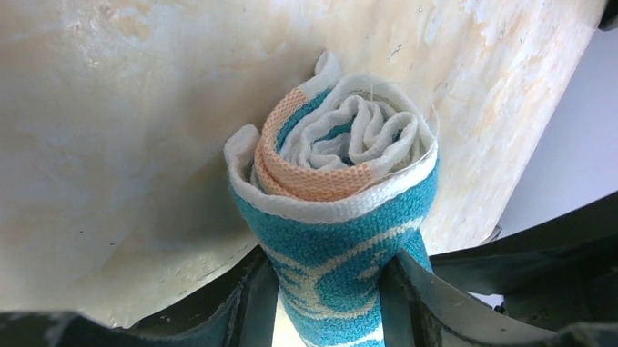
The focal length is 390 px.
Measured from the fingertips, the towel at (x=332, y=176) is 5 cm away.
